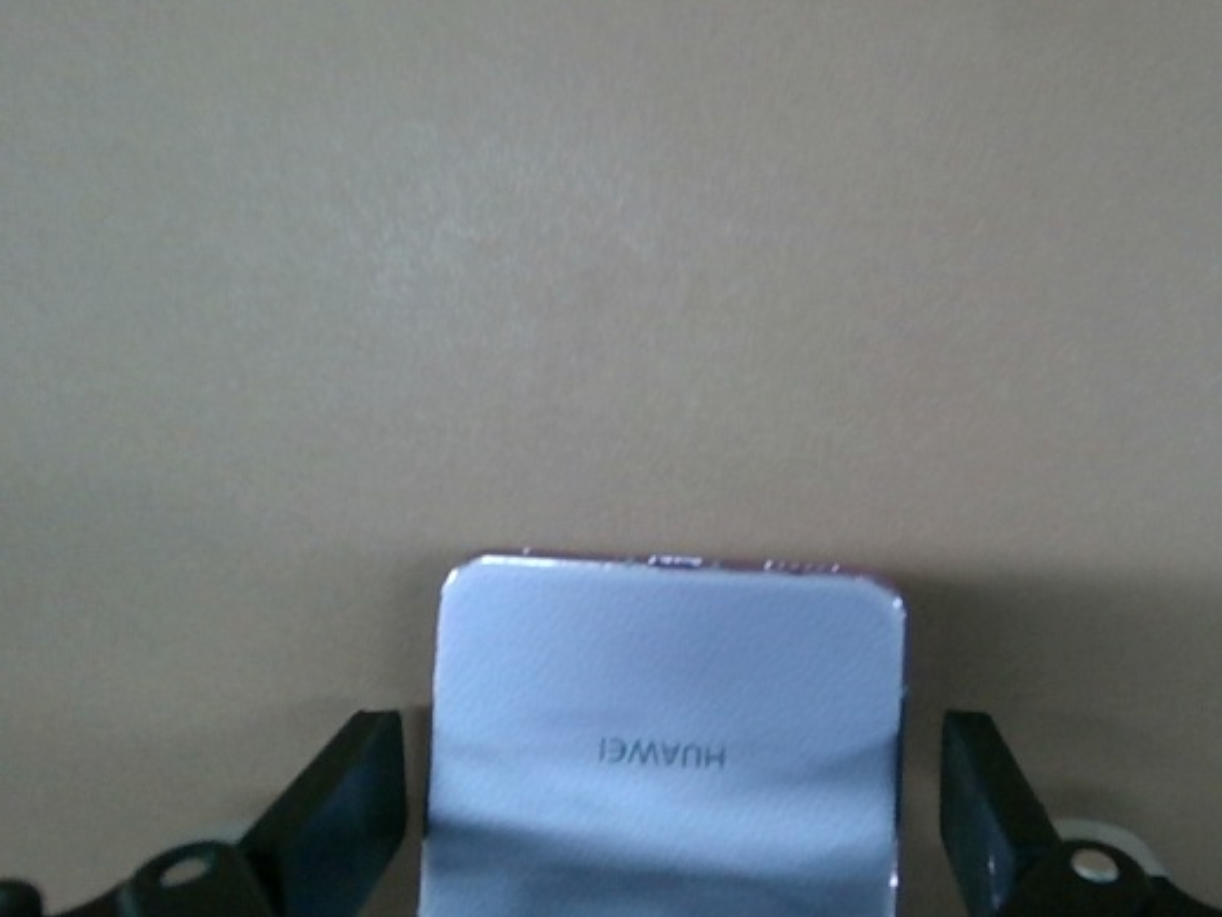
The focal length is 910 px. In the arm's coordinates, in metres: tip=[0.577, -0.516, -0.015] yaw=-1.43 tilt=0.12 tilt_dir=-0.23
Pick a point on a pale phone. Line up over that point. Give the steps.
Pale phone: at (659, 767)
Going straight down, the gripper lands at: (674, 733)
Error right in the image ~ -0.002 m
Error up in the image ~ 0.005 m (as if seen from straight overhead; perspective puts the point's pixel below the landing spot)
Image right, in the arm's axes = (cos(yaw), sin(yaw)) = (cos(-1.43), sin(-1.43)) = (0.140, -0.990)
Image up, in the arm's axes = (-sin(yaw), cos(yaw)) = (0.990, 0.140)
Move = error right * image right + error up * image up = -0.002 * (0.140, -0.990) + 0.005 * (0.990, 0.140) = (0.005, 0.003) m
Target = tip + move = (0.577, -0.516) + (0.005, 0.003) = (0.582, -0.513) m
Length of the move = sqrt(0.005**2 + 0.003**2) = 0.006 m
Lined up before moving (within 0.02 m)? 0.006 < 0.02, so yes
